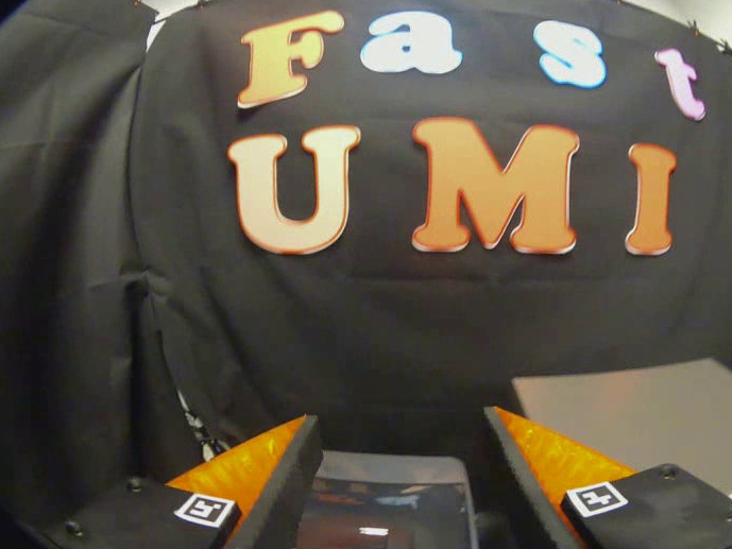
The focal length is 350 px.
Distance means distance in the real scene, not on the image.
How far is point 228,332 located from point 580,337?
0.929 meters

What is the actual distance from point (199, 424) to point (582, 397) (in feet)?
3.357

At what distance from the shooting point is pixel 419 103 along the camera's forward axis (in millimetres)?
695

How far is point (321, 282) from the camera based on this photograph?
0.812 meters

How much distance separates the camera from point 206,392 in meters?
0.904

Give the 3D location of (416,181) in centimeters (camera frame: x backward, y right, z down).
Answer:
(-72.7, 10.8, -23.4)

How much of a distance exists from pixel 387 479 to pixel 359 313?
1.411ft

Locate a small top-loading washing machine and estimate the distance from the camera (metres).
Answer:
(388, 533), 0.389 metres

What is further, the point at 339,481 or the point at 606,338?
the point at 606,338

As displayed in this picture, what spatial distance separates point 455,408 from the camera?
2.688 ft

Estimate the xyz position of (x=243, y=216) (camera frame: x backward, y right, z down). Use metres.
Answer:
(-0.814, -0.303, -0.165)

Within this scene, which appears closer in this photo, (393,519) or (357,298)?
(393,519)

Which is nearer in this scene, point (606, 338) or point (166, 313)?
point (606, 338)

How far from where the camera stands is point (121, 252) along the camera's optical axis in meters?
0.735

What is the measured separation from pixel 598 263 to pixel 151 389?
122.4 centimetres

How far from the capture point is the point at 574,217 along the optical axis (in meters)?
0.682

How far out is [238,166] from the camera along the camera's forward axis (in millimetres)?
793

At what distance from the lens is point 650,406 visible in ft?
0.993
